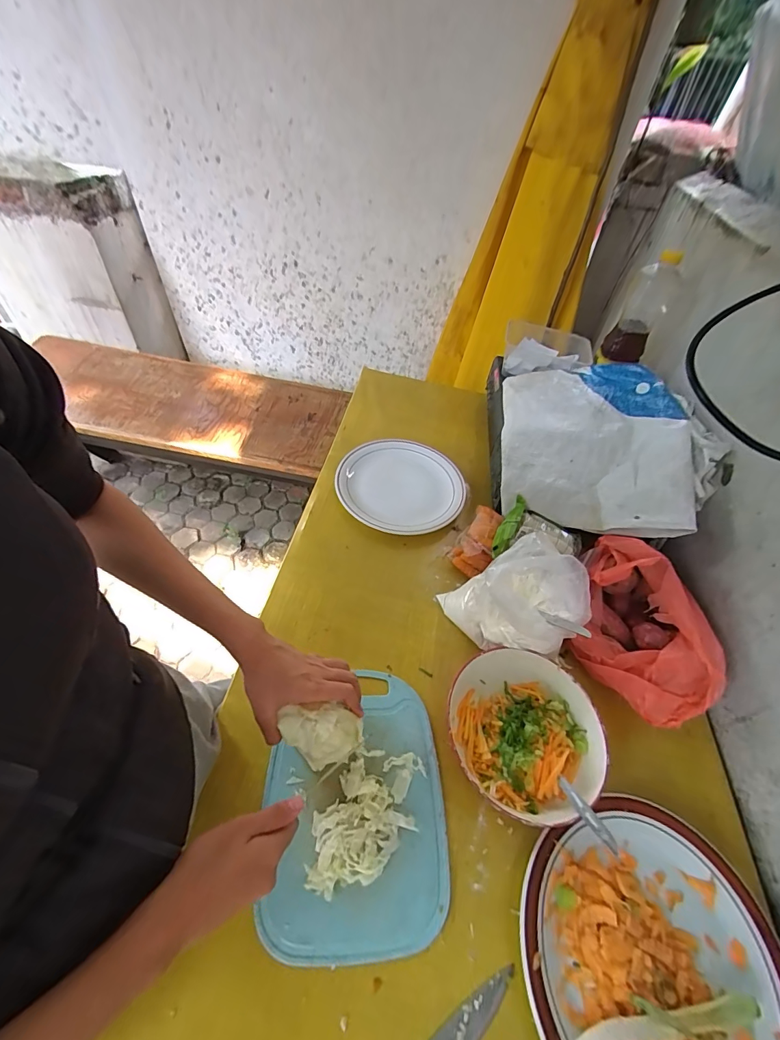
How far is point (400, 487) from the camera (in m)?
0.706
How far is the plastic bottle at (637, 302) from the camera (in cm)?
70.9
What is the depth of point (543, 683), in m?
0.435
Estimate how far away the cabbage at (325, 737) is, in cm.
41.8
